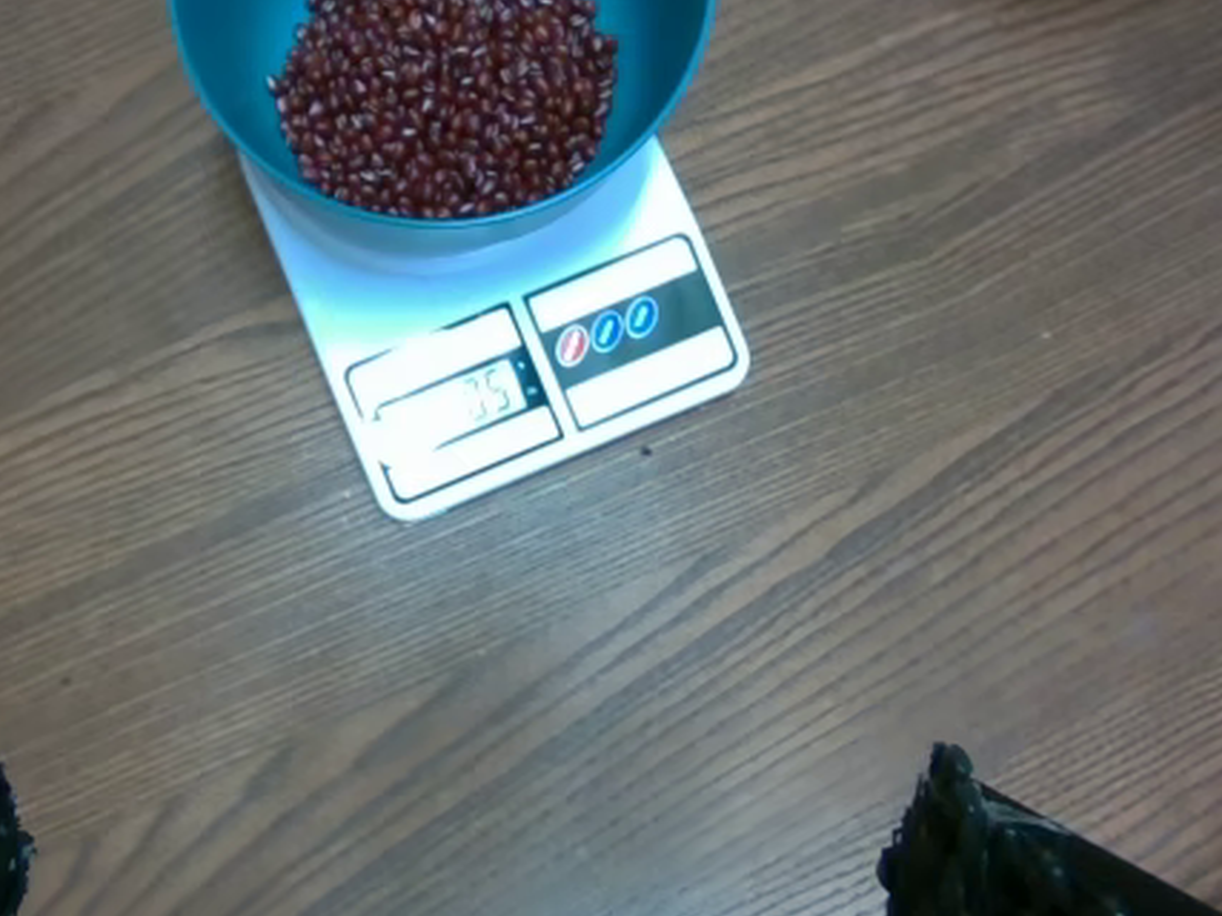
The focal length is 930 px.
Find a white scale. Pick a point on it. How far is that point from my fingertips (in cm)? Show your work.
Where the fingertips would meet: at (468, 818), depth ≈ 9.5 cm
White scale: at (510, 353), depth ≈ 35.2 cm
Ahead = object depth − fingertip depth = 35.2 − 9.5 = 25.7 cm
Right of the fingertips ≈ 1.3 cm
Down from the fingertips ≈ -8.5 cm
Straight-line distance = √(ahead² + right² + down²) = √(25.7² + 1.3² + (-8.5)²) = 27.1 cm
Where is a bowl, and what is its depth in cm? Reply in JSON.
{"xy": [218, 30], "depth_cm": 30.3}
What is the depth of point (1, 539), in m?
0.362
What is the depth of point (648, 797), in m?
0.351
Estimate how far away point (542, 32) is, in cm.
33.7
